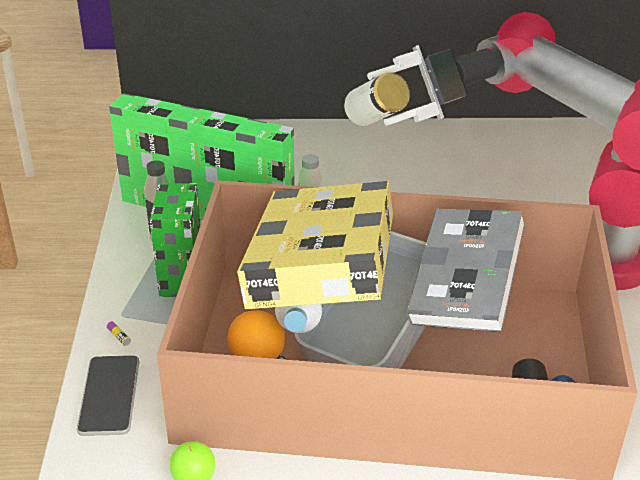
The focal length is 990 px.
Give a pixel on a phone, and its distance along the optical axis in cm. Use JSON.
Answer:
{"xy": [108, 396], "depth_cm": 141.9}

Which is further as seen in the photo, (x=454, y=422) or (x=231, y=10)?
(x=231, y=10)

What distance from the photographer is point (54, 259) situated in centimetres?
274.8

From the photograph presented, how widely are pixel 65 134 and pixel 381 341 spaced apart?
2.116 metres

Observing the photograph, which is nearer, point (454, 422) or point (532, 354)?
point (454, 422)

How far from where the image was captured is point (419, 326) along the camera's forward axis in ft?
4.693

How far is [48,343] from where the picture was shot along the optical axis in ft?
8.133

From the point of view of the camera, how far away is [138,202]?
1.808m

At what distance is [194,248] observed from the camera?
1.432 meters

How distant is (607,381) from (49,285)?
173.3 centimetres

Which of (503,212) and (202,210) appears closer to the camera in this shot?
(503,212)

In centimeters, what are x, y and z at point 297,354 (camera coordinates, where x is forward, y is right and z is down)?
(149.7, -3.4, 17.4)

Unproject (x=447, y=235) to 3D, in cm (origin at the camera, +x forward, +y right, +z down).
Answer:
(144.0, 18.6, -0.7)

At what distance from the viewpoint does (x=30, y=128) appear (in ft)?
10.852

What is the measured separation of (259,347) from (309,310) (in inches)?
4.21

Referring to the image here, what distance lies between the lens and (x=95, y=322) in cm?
155.7

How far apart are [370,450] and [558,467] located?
0.817 feet

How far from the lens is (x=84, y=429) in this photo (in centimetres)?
136.9
